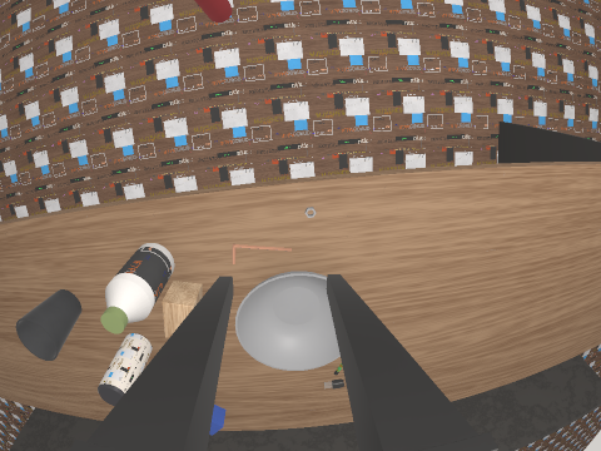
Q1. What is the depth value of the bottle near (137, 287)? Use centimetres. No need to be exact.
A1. 35 cm

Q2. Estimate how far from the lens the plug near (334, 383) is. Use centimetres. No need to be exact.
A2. 55 cm

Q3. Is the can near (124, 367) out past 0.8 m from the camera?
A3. no

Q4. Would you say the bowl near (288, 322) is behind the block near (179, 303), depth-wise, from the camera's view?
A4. yes

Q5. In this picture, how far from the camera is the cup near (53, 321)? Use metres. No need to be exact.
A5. 0.39 m

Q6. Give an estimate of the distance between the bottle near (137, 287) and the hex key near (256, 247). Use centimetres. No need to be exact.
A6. 17 cm

